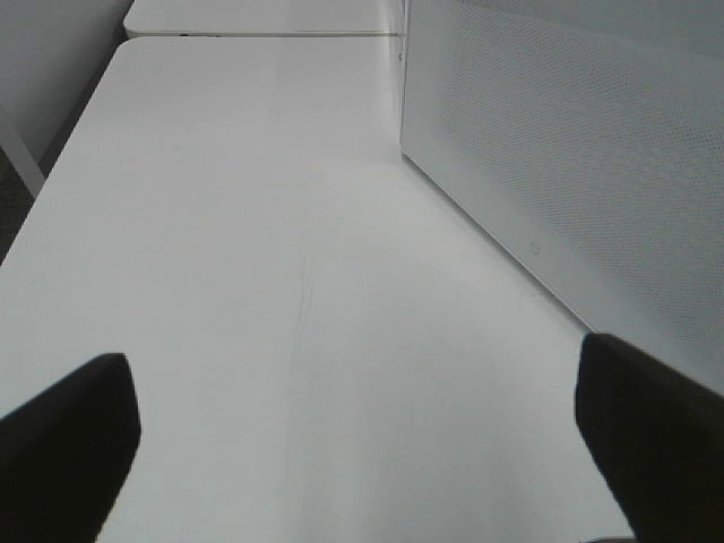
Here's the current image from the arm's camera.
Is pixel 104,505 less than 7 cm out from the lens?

no

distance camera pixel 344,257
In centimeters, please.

46.9 cm

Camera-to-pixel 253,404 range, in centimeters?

38.6 cm

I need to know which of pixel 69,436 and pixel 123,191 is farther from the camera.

pixel 123,191

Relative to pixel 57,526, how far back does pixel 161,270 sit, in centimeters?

37.4 cm

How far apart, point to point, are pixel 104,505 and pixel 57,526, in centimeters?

1.6 cm

